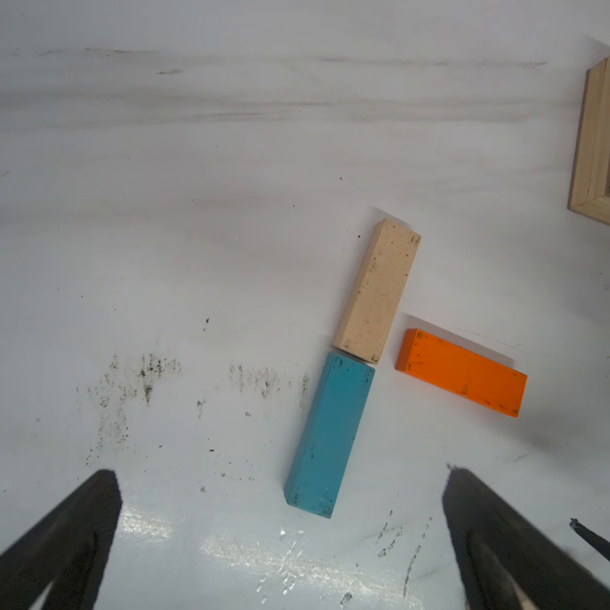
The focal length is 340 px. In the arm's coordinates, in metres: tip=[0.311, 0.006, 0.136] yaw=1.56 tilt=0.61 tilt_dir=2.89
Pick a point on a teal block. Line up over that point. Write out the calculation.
Teal block: at (328, 432)
Spot straight below the gripper: (251, 406)
Gap right in the image ≈ 0.045 m
Gap up in the image ≈ -0.014 m
Image right, in the arm's axes = (cos(yaw), sin(yaw)) = (cos(1.56), sin(1.56)) = (0.011, 1.000)
Image up, in the arm's axes = (-sin(yaw), cos(yaw)) = (-1.000, 0.011)
Move = gap right × image right + gap up × image up = 0.045 × (0.011, 1.000) + (-0.014) × (-1.000, 0.011) = (0.014, 0.045) m
Target = tip + move = (0.311, 0.006) + (0.014, 0.045) = (0.325, 0.051) m
Length of the move = √(0.014² + 0.045²) = 0.047 m
Lined up already (within 0.02 m)? 0.047 ≥ 0.02, so no
